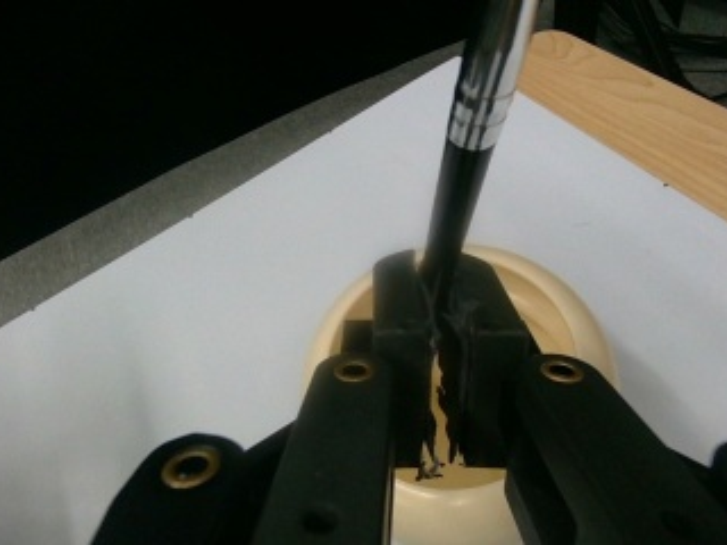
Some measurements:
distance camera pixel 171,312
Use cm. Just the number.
32.4
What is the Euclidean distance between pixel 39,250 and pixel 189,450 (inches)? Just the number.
63.4
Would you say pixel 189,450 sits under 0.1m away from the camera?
yes
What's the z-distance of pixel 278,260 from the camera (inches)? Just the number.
12.9
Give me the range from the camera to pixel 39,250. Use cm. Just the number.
140.5
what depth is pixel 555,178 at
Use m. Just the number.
0.309
